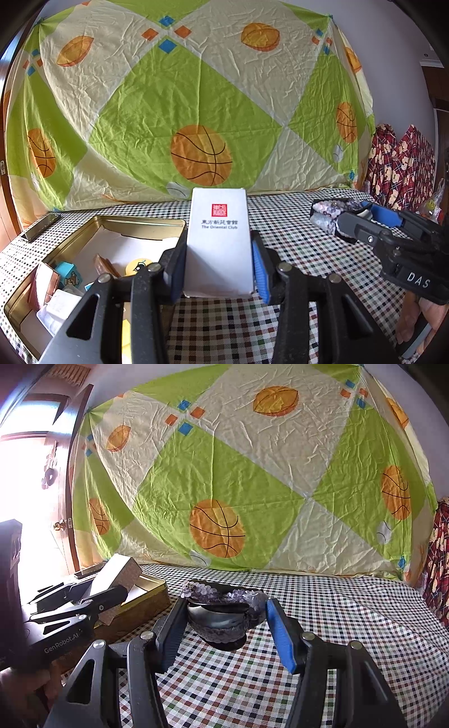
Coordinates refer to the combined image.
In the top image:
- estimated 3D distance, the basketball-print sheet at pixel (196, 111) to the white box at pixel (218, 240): 35.7 centimetres
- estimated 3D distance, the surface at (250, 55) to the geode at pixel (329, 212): 45.3 centimetres
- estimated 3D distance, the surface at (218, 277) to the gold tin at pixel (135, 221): 24.3 centimetres
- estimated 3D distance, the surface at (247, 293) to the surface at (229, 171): 37.5 centimetres
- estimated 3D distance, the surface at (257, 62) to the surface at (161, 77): 25.7 centimetres
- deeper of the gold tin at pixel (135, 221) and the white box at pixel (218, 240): The gold tin
